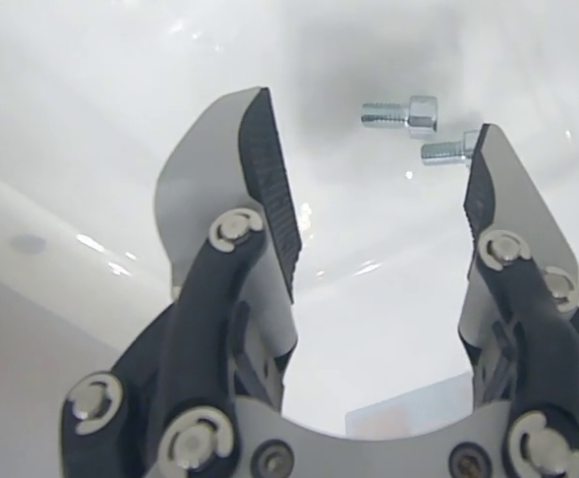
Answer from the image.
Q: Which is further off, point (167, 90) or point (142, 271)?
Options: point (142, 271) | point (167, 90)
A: point (142, 271)
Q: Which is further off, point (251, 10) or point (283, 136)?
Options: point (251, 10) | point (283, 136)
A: point (283, 136)
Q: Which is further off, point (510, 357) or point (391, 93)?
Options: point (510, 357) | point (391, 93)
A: point (391, 93)
